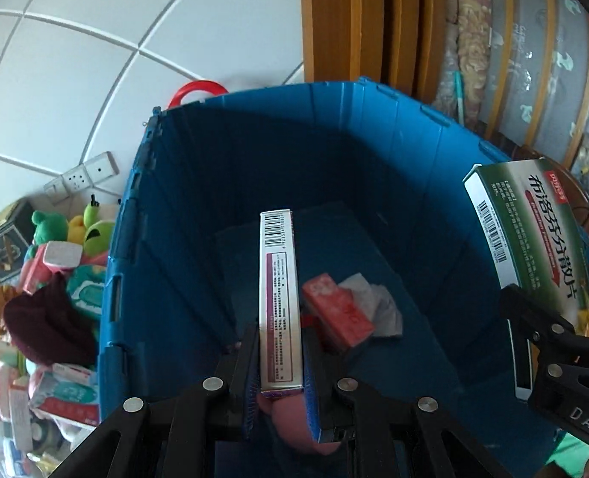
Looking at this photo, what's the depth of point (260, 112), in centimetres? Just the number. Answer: 44.2
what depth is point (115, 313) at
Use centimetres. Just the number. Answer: 10.2
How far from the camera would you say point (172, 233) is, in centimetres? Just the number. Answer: 23.2
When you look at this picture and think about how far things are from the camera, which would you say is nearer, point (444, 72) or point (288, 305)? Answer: point (288, 305)
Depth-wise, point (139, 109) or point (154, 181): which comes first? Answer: point (154, 181)
